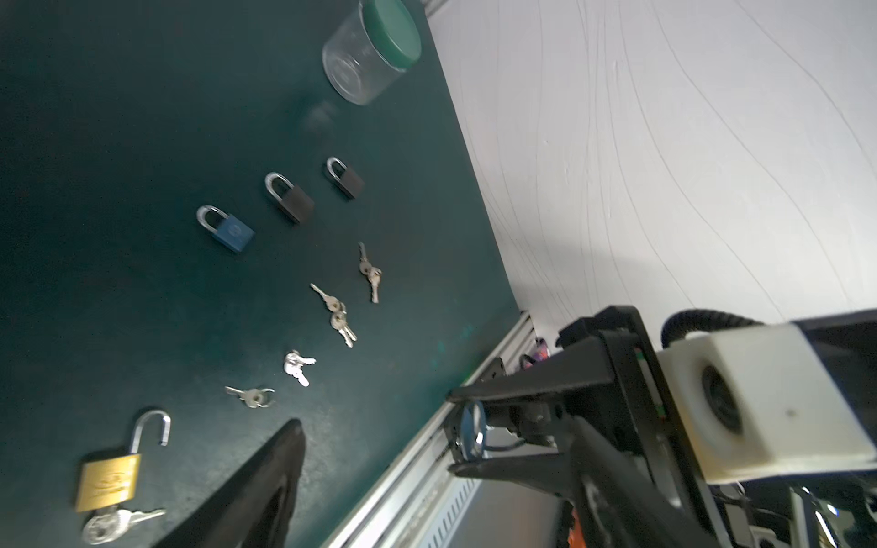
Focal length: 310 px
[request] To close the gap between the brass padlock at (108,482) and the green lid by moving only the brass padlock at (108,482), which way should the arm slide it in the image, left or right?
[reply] Right.
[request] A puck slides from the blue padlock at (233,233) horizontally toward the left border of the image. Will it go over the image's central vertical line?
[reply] No.
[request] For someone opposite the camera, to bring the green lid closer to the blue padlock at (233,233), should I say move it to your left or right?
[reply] Right.
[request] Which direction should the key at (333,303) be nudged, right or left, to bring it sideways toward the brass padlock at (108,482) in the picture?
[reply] Left.
